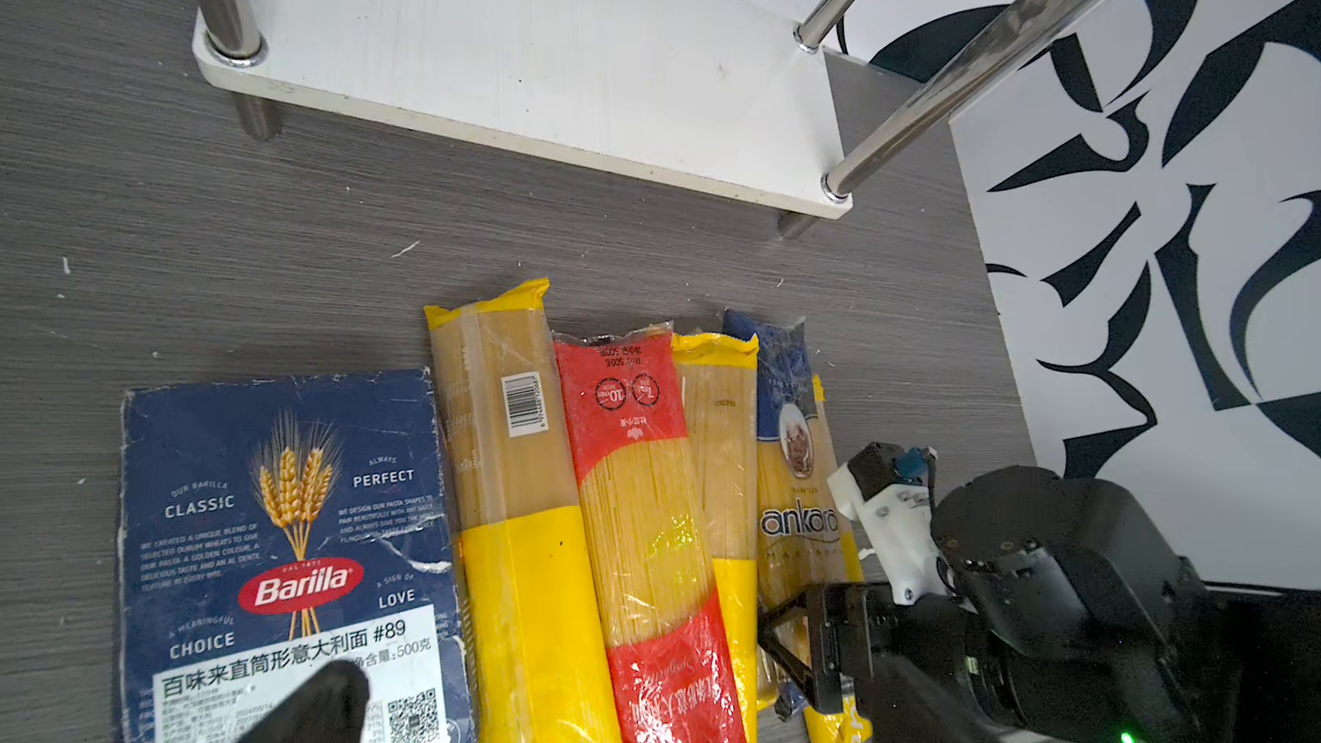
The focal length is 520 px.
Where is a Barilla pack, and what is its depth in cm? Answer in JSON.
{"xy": [286, 567], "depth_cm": 24.4}
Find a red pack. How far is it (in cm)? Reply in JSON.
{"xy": [624, 405], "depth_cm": 35.1}
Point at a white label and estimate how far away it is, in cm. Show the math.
Position in the image: (520, 385)
Opposite edges: (519, 374), (529, 434)
Span in pixels = sqrt((529 - 519)^2 + (434 - 374)^2) = 61 px
Real span ≈ 3.7 cm
Depth = focal length * real span / span in pixels = 520 * 3.7 / 61 = 31.5 cm
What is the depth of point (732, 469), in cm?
37.4
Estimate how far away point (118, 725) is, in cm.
21.3
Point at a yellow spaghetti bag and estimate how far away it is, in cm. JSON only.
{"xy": [551, 740], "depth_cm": 27.4}
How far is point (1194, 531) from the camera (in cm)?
52.1
